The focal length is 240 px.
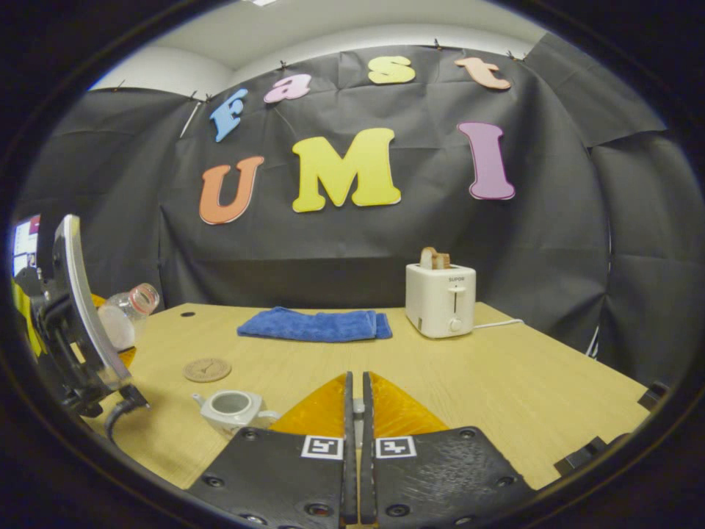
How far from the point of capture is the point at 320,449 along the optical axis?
0.057m

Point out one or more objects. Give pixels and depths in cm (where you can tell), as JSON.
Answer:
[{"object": "bottle", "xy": [123, 314]}, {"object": "tabletop", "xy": [475, 382], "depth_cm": 27.3}]

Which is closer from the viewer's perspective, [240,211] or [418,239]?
[418,239]

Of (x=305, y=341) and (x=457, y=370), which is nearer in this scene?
(x=457, y=370)

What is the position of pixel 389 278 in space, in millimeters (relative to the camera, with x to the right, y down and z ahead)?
(113, 47, 728)

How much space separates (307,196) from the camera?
0.774 meters

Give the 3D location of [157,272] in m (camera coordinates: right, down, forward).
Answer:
(-0.800, 0.014, 0.756)

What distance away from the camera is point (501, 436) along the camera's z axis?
5.83 inches

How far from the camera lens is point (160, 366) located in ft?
1.009

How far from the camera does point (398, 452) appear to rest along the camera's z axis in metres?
0.054

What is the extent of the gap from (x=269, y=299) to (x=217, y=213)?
1.497ft

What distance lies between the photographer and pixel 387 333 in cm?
50.3

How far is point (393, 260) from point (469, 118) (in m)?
0.613

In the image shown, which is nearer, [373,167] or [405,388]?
[405,388]

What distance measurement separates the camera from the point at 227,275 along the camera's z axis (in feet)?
2.765

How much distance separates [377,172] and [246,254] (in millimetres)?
553

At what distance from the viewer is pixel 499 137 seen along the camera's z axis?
570 millimetres

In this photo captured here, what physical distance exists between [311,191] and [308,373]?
0.640 meters
